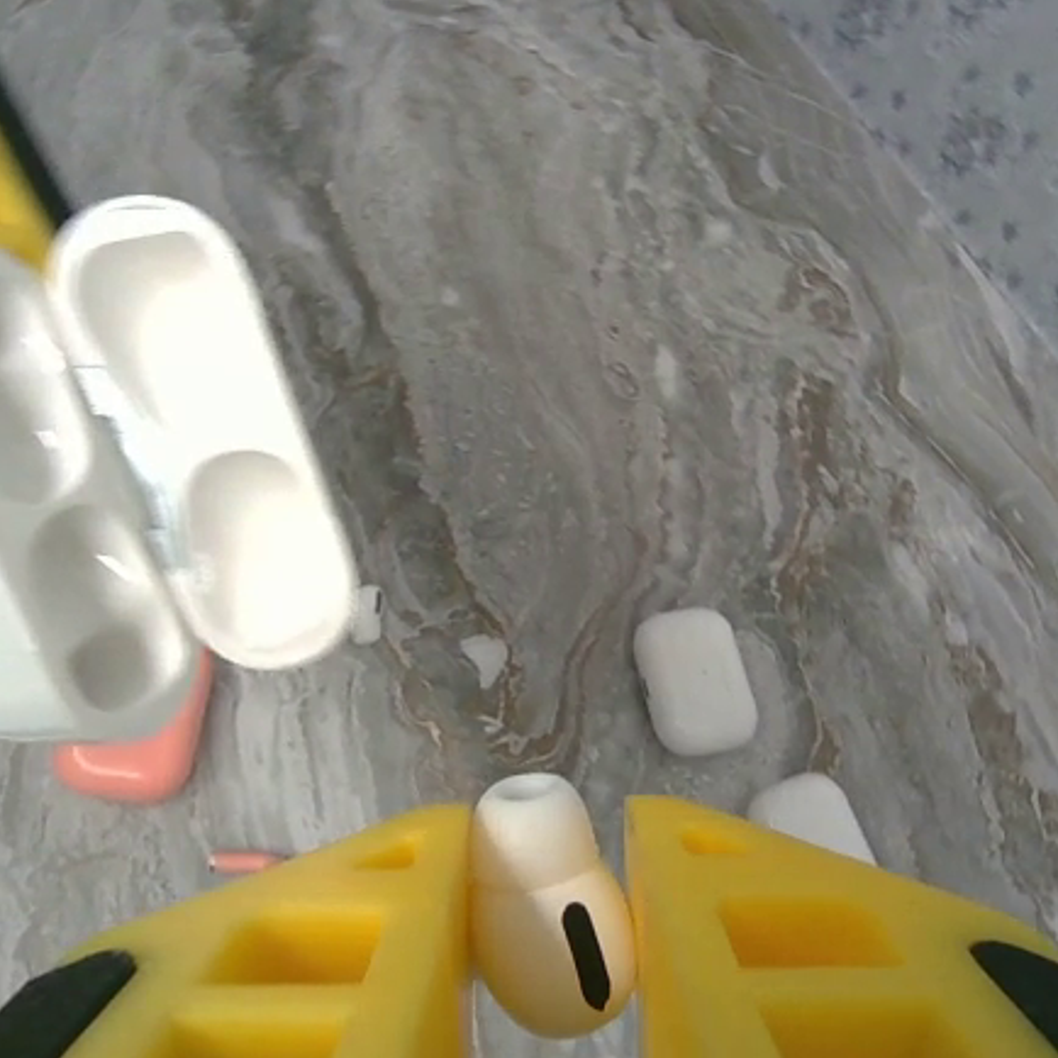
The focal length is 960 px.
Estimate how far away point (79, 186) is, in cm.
43.1
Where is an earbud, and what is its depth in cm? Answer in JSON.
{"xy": [549, 908], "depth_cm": 8.4}
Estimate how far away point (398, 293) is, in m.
0.455
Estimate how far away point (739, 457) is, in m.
0.469
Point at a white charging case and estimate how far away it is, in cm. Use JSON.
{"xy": [88, 452], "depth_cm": 10.9}
